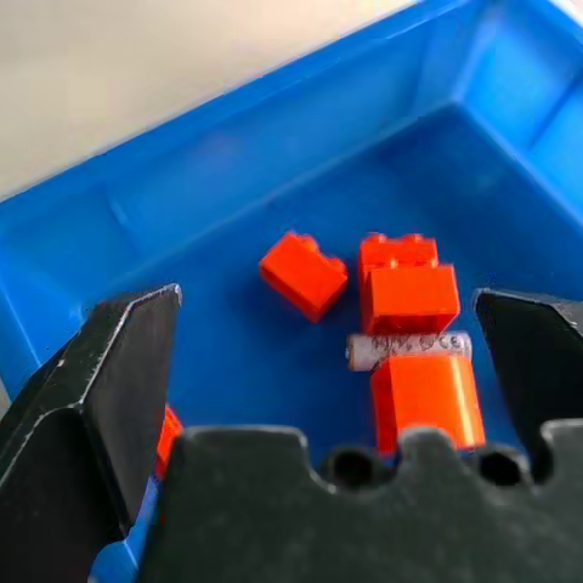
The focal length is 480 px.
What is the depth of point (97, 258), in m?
0.186
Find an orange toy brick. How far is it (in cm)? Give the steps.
Pixel: (310, 278)
Opposite edges: (275, 246), (335, 299)
Size in the image = sqrt((335 - 275)^2 + (299 - 246)^2) = 80 px
True size ≈ 3.2 cm
Depth = focal length * true size / size in the image = 480 * 3.2 / 80 = 19.2 cm
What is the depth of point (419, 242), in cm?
18.3
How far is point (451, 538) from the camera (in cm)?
4.3
